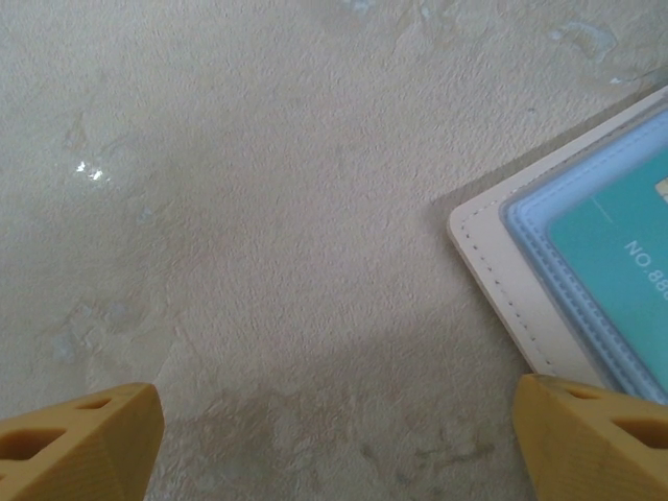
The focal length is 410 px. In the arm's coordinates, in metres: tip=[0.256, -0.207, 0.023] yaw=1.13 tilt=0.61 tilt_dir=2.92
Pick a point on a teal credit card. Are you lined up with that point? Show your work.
Teal credit card: at (616, 246)
Spot straight below the gripper: (338, 388)
Gap right in the picture: about 0.061 m
Gap up in the picture: about 0.033 m
Picture right, in the arm's axes = (cos(yaw), sin(yaw)) = (cos(1.13), sin(1.13)) = (0.427, 0.904)
Picture up, in the arm's axes = (-sin(yaw), cos(yaw)) = (-0.904, 0.427)
Move = gap right * picture right + gap up * picture up = 0.061 * (0.427, 0.904) + 0.033 * (-0.904, 0.427) = (-0.004, 0.069) m
Goal = tip + move = (0.256, -0.207) + (-0.004, 0.069) = (0.252, -0.138) m
Length of the move = sqrt((-0.004)^2 + 0.069^2) = 0.069 m
Lined up (within 0.02 m)? 0.069 >= 0.02, so no
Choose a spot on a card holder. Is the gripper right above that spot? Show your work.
Card holder: at (483, 246)
Spot straight below the gripper: (338, 388)
Gap right in the picture: about 0.037 m
Gap up in the picture: about 0.035 m
Picture right, in the arm's axes = (cos(yaw), sin(yaw)) = (cos(1.13), sin(1.13)) = (0.427, 0.904)
Picture up, in the arm's axes = (-sin(yaw), cos(yaw)) = (-0.904, 0.427)
Move = gap right * picture right + gap up * picture up = 0.037 * (0.427, 0.904) + 0.035 * (-0.904, 0.427) = (-0.016, 0.048) m
Goal = tip + move = (0.256, -0.207) + (-0.016, 0.048) = (0.240, -0.159) m
Length of the move = sqrt((-0.016)^2 + 0.048^2) = 0.051 m
Lined up (within 0.02 m)? 0.051 >= 0.02, so no
